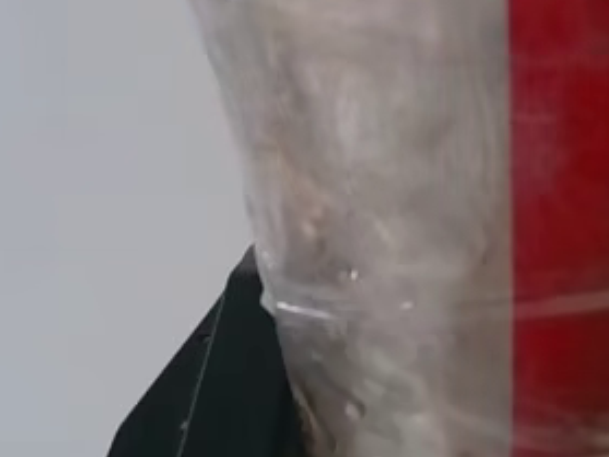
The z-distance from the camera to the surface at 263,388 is 6.8cm.
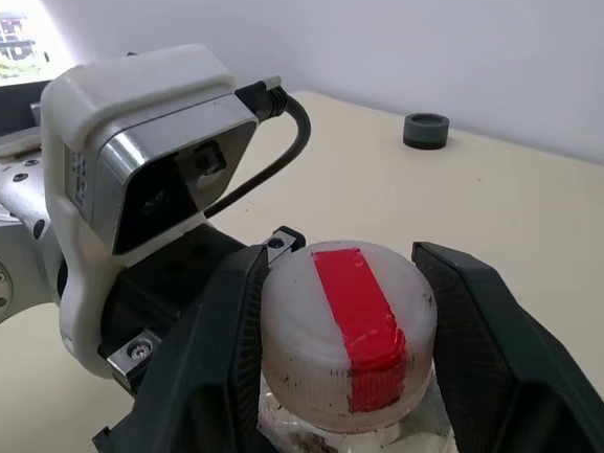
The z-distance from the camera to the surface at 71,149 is 9.2cm.
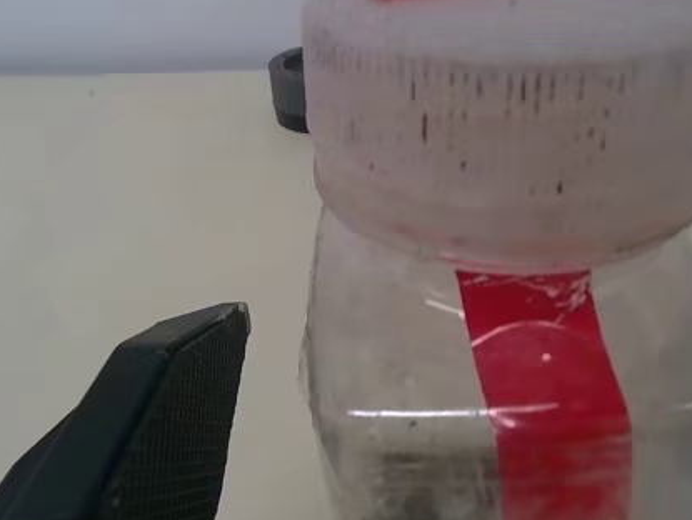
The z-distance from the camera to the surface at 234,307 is 9.9cm.
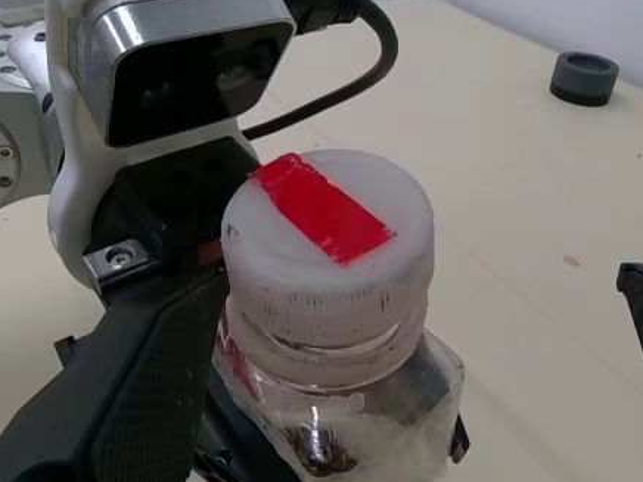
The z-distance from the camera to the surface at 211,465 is 12.7cm.
